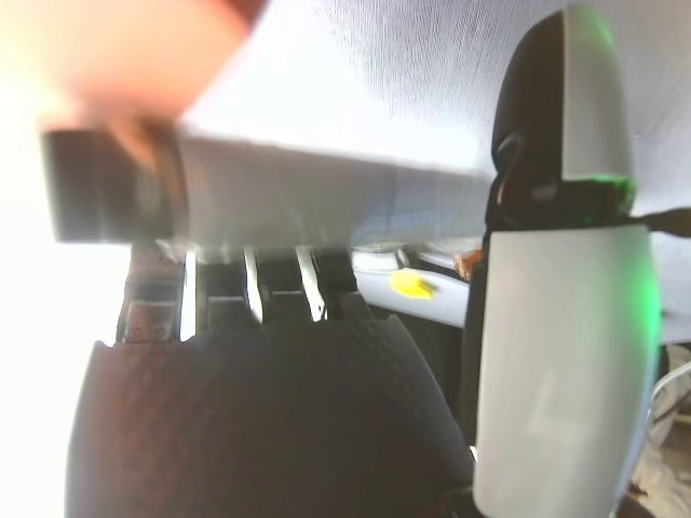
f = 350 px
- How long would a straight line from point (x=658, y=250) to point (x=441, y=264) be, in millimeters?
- My estimate is 176 mm.
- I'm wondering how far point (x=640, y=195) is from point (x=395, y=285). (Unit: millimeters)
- About 332 mm.
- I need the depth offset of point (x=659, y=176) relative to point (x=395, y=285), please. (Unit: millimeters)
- Depth difference is -329 mm.
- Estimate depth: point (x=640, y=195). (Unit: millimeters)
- Maybe 187 mm.
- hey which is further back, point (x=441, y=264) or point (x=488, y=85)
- It would be point (x=441, y=264).
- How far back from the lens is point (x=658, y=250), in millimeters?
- It's roughly 237 mm from the lens.
